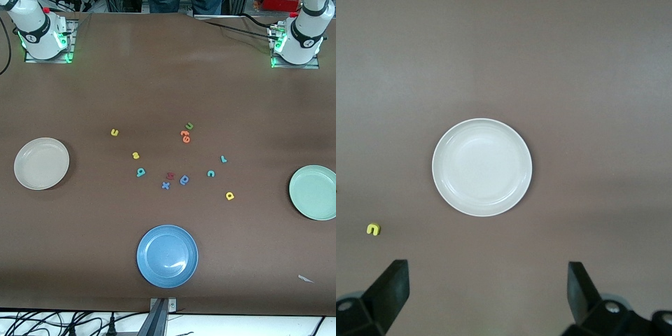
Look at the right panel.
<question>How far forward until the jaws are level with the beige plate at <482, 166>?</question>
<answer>40 centimetres.</answer>
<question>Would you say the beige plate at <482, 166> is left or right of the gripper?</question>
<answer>Left.</answer>
